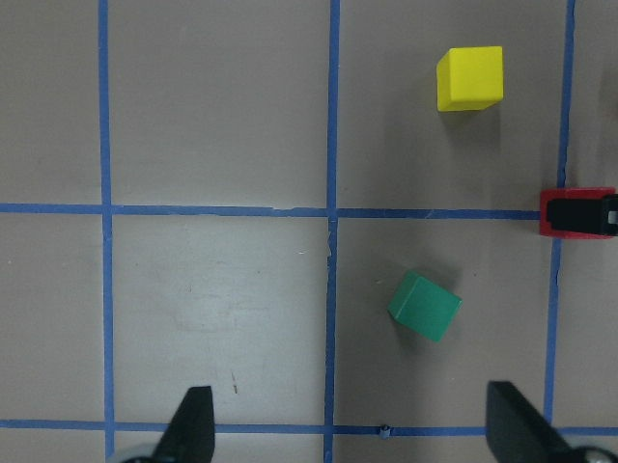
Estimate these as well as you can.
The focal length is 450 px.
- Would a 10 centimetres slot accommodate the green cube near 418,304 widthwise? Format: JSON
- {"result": true}
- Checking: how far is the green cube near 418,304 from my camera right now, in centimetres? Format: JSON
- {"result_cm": 42.9}
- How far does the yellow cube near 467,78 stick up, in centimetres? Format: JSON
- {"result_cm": 4.9}
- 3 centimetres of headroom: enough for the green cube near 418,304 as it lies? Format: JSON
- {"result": false}
